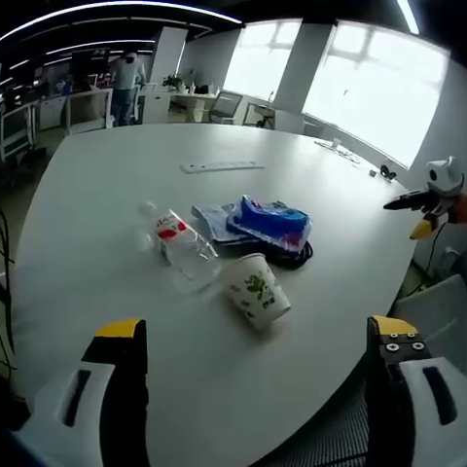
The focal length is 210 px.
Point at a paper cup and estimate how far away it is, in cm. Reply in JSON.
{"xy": [249, 281], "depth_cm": 24.2}
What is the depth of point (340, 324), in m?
0.285
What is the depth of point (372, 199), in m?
0.818
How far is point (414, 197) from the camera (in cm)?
33.6
